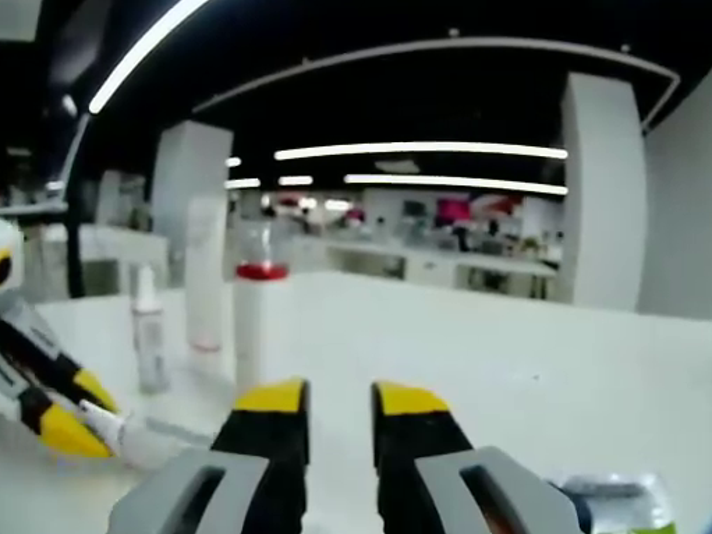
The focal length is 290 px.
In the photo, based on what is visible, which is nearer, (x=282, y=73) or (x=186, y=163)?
(x=282, y=73)

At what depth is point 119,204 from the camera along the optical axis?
12.058 ft

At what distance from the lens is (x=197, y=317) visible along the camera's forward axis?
0.870 feet

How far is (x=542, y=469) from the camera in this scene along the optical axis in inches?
6.63

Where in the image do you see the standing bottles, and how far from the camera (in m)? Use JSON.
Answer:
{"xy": [250, 324], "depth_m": 0.228}

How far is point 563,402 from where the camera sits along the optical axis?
26.9 centimetres

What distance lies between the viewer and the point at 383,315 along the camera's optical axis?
2.035ft

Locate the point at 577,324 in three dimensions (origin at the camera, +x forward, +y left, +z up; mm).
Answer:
(604, -579, -156)

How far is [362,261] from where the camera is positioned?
3.166m

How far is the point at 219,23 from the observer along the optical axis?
184.9 centimetres

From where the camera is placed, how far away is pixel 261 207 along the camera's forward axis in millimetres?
4721

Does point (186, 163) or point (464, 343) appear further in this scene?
point (186, 163)

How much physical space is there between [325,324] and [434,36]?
2.674 metres

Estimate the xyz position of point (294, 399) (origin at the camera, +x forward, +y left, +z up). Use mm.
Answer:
(92, 20, -45)

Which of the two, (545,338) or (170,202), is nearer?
(545,338)

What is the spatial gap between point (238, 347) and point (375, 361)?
0.210m

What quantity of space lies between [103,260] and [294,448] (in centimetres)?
201.3

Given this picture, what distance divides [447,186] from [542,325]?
440.6 cm
